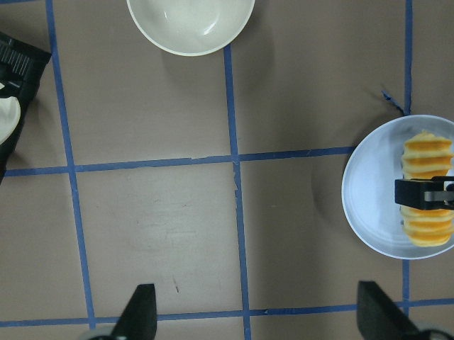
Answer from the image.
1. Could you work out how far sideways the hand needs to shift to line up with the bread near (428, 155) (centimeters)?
right: 24.0 centimeters
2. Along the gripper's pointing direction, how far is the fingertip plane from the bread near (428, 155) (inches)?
about 10.6 inches
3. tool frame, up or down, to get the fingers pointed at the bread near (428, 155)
up
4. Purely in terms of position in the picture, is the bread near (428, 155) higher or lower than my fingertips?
higher
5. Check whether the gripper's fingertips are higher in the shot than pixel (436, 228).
no
